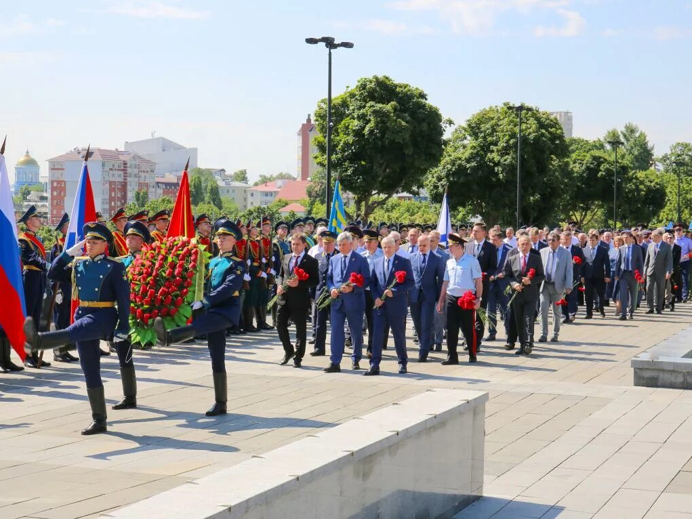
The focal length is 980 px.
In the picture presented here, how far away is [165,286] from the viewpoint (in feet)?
33.0

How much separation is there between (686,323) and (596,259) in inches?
96.9

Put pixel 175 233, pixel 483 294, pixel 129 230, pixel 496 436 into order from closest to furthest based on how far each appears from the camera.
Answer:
1. pixel 496 436
2. pixel 129 230
3. pixel 175 233
4. pixel 483 294

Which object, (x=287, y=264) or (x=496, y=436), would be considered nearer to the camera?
(x=496, y=436)

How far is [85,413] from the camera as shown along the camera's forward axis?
10479mm

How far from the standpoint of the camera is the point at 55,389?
12.0m

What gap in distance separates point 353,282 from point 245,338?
4937 millimetres

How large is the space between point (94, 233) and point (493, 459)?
14.5ft

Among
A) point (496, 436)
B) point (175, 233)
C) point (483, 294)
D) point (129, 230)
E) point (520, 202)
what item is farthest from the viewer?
point (520, 202)

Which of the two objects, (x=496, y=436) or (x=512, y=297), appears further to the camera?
(x=512, y=297)

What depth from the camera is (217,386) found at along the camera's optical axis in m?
10.4

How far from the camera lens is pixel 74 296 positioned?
398 inches

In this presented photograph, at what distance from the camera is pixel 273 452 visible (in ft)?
18.2

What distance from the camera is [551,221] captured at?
59.9m

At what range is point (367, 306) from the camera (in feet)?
53.2

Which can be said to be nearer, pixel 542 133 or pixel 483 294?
pixel 483 294

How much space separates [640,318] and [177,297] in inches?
623

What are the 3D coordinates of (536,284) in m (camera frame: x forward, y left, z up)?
(16.00, -3.12, -0.41)

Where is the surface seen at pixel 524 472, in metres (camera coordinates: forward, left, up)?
(8.00, -1.46, -1.75)

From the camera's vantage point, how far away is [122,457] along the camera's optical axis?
332 inches

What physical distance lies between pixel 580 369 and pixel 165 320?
6.73 meters

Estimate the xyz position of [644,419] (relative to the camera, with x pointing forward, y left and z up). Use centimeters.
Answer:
(1016, -311, -167)

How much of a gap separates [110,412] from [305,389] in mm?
2570
